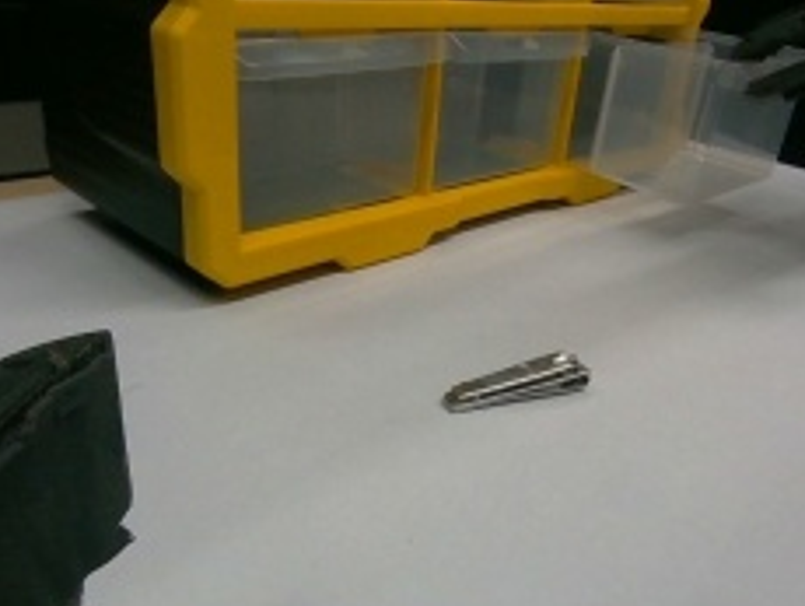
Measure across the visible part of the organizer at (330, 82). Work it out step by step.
Actual span ≈ 31.0 cm
Edges: (43, 101), (621, 101)
Span in the image = 621 − 43 = 578 px
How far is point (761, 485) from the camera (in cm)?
24.5
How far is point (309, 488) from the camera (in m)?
0.225
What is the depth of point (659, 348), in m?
0.324
